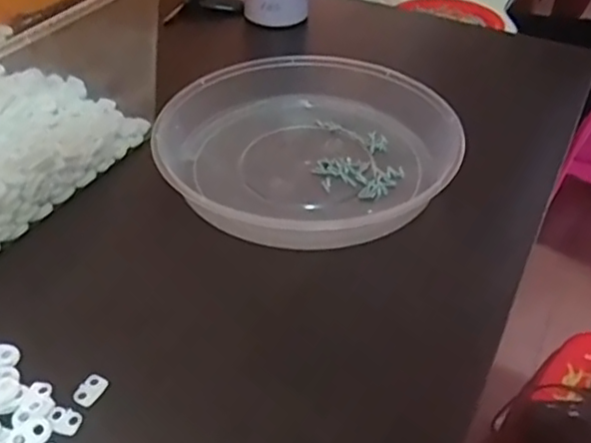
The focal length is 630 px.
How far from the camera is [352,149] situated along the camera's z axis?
0.535 m

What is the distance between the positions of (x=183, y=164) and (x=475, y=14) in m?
0.675

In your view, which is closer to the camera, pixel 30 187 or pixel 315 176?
pixel 30 187

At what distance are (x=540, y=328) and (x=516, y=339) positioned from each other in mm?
60

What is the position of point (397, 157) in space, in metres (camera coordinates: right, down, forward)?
(0.086, -0.054, 0.527)

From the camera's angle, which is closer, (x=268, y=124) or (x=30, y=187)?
(x=30, y=187)

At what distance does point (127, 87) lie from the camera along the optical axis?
0.565 metres

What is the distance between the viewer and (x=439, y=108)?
1.736 feet

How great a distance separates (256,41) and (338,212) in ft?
1.116

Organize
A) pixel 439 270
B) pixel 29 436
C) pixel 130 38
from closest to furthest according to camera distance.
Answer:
pixel 29 436 → pixel 439 270 → pixel 130 38

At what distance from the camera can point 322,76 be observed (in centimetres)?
58.7

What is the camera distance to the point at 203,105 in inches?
22.41

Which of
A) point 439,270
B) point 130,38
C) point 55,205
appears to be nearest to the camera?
point 439,270

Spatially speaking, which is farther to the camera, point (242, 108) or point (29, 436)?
point (242, 108)

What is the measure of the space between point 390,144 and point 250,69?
0.502ft

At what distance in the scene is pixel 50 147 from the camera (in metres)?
0.455

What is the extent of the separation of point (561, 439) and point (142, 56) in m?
0.547

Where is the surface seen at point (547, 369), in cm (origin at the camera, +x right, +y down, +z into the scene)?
(30.1, 17.7, 75.3)

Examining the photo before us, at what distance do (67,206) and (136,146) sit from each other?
3.44 inches

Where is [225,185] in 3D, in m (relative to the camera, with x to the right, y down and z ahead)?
(-0.056, -0.029, 0.501)

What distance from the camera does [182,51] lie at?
733mm

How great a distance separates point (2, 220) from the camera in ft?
1.394

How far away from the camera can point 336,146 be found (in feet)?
1.764
